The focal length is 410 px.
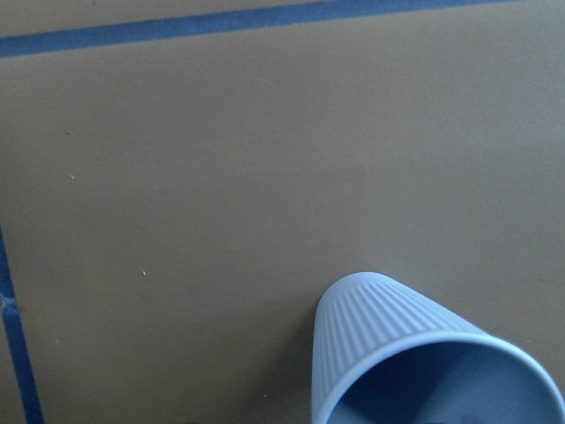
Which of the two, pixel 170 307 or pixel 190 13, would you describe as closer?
pixel 190 13

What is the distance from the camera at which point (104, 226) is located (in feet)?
0.733

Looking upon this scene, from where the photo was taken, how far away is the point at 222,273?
22.9 centimetres

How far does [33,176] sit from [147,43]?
0.093 metres

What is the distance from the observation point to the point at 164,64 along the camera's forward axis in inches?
8.41

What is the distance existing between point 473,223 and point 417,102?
75 millimetres

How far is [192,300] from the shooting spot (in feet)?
0.757

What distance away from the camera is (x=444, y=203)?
228 mm

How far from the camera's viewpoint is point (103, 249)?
0.738 feet

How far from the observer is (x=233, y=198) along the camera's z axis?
224 millimetres

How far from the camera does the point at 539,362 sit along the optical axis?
0.795 ft

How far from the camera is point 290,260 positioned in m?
0.230

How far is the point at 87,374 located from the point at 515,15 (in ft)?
1.006

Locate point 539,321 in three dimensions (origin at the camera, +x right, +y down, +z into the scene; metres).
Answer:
(0.150, 0.063, 0.238)

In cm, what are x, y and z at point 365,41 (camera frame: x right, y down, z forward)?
(4.4, -9.1, 21.5)

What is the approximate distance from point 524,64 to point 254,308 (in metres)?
0.198

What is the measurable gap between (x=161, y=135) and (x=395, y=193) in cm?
13.0

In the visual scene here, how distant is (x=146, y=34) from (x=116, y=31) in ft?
0.049

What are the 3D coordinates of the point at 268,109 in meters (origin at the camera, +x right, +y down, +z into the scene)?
(-0.008, -0.056, 0.218)
